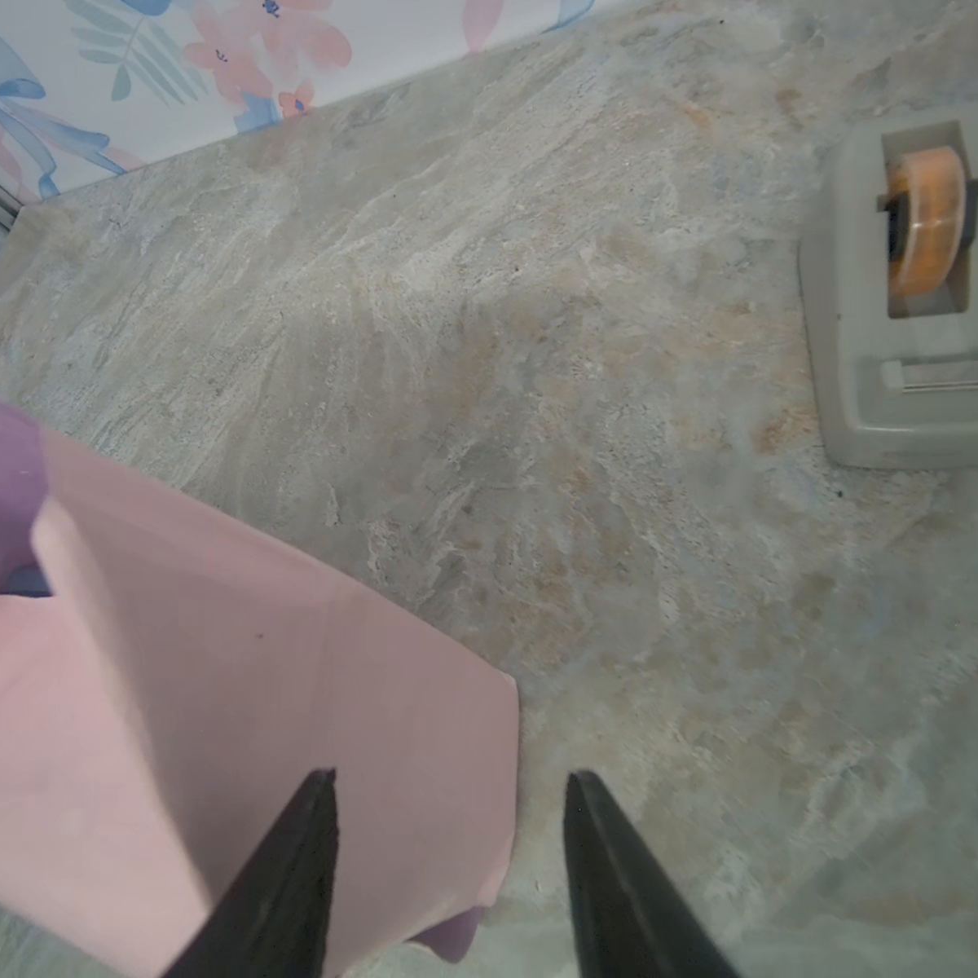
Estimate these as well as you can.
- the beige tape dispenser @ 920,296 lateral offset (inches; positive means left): -7
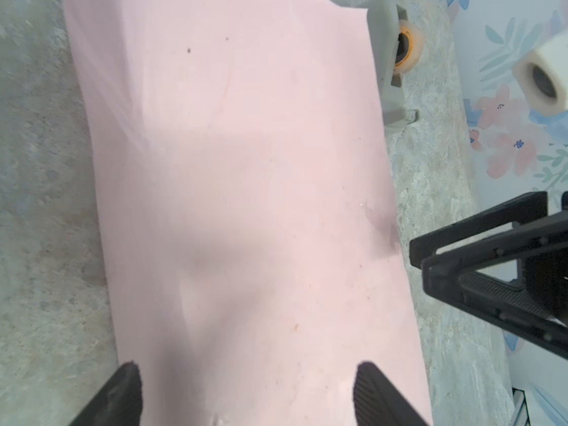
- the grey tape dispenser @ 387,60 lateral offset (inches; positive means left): -5
